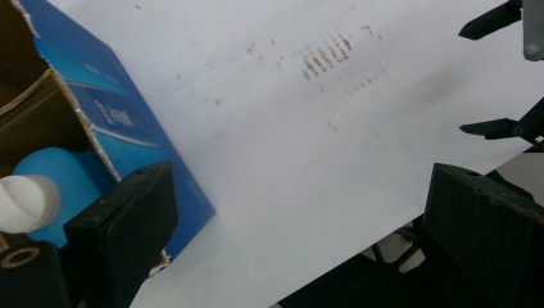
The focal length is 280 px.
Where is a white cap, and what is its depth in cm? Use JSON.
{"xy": [28, 191], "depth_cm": 15.4}
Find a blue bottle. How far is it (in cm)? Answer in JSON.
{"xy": [76, 170], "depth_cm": 18.5}
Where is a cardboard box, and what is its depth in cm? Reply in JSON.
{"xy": [75, 108], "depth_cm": 18.3}
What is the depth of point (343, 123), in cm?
35.6
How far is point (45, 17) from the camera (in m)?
0.215
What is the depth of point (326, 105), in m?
0.354
